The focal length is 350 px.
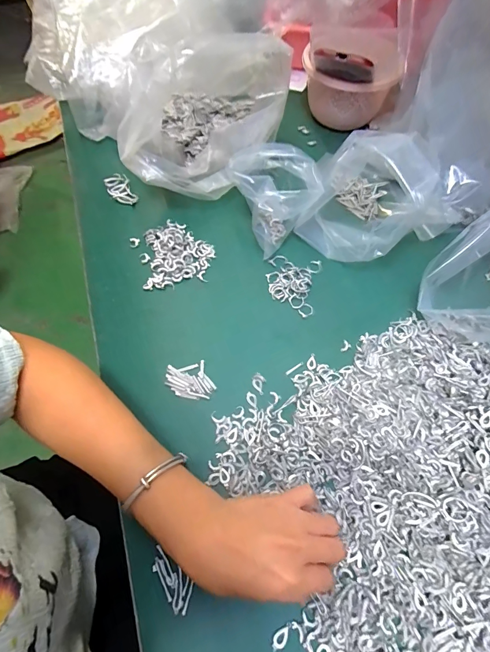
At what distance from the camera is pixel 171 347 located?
389 mm

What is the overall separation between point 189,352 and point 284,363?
4.16 inches

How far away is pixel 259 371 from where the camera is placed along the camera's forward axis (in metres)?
0.38

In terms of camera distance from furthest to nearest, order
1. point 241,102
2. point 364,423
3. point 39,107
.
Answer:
point 39,107 > point 241,102 > point 364,423

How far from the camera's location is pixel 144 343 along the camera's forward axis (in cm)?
39.3

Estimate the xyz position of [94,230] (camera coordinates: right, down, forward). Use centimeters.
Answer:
(-20.2, -12.8, 46.8)

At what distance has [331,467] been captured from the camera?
1.086 feet

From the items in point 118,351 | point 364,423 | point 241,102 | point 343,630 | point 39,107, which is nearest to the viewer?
point 343,630

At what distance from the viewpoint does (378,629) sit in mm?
268

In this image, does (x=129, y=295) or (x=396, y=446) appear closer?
(x=396, y=446)

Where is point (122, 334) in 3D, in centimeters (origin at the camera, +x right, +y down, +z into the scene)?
(-14.1, 1.0, 40.2)

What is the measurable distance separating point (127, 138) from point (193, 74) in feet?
0.34

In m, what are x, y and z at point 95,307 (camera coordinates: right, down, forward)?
(-0.179, -0.022, 0.417)

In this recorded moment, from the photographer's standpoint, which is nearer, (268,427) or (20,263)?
(268,427)

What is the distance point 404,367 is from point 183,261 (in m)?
0.28

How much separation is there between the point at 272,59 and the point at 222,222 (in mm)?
192

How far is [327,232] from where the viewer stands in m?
0.46

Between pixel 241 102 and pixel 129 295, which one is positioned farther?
pixel 241 102

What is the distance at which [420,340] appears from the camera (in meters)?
0.40

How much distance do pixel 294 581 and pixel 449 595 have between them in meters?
0.15

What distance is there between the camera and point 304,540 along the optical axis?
25.1 centimetres

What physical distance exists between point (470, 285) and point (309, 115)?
39.1 cm

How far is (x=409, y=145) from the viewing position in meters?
0.34
